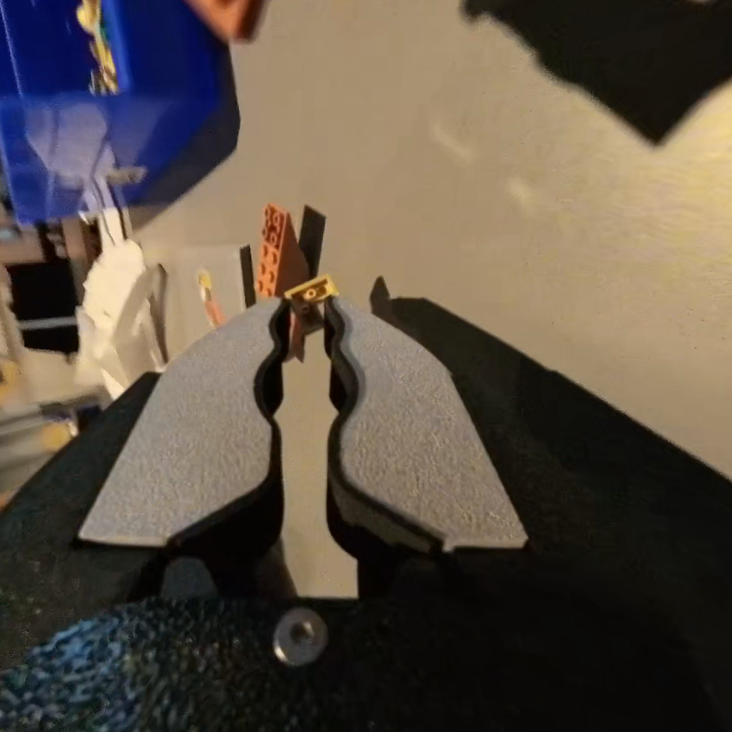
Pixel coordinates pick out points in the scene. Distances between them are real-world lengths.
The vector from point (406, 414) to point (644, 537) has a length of 0.064 meters.
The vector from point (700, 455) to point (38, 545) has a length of 0.118 meters.
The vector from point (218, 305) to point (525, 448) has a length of 0.231 meters.
